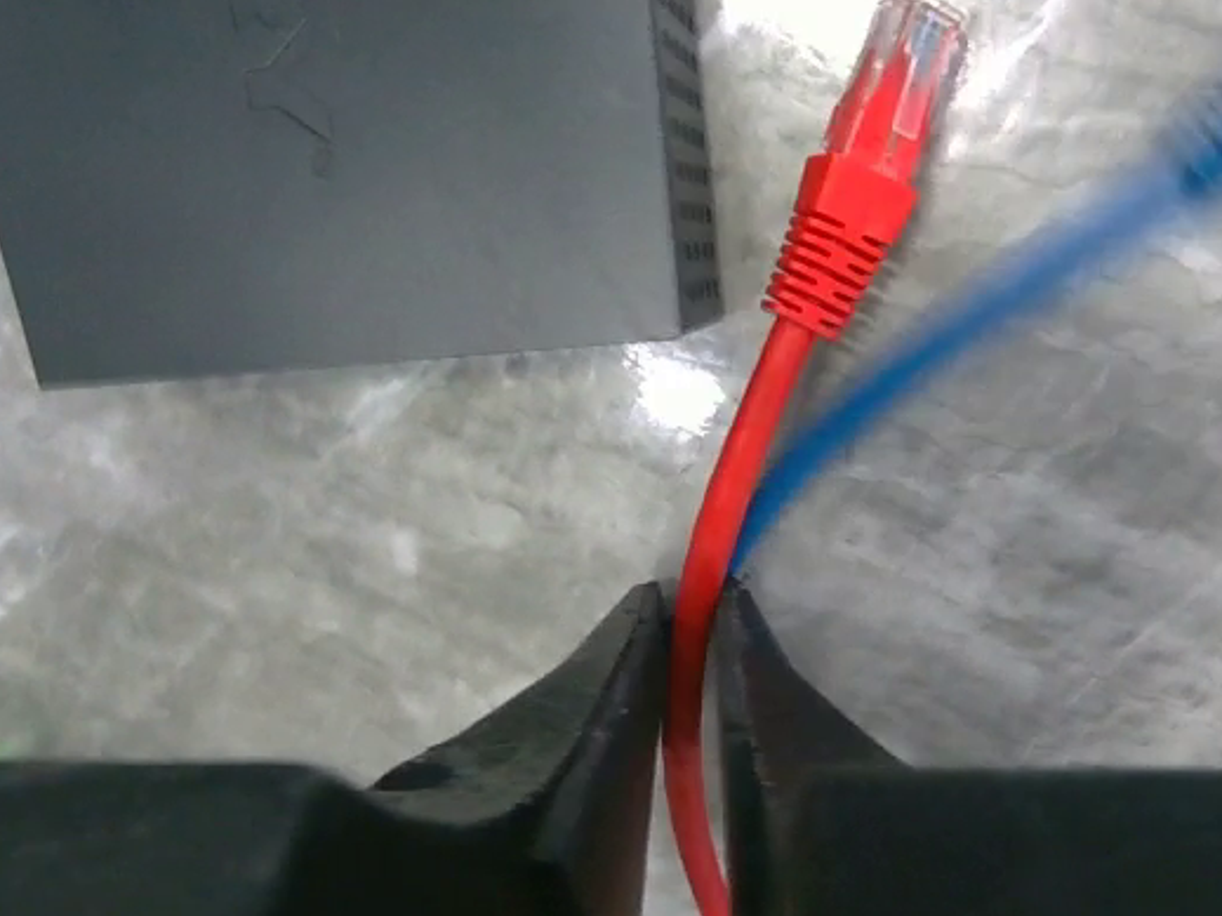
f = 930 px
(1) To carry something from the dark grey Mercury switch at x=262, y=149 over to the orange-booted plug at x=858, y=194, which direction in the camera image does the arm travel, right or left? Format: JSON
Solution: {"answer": "right"}
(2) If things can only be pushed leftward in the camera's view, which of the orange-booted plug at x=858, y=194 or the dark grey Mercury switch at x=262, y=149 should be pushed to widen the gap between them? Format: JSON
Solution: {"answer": "the dark grey Mercury switch"}
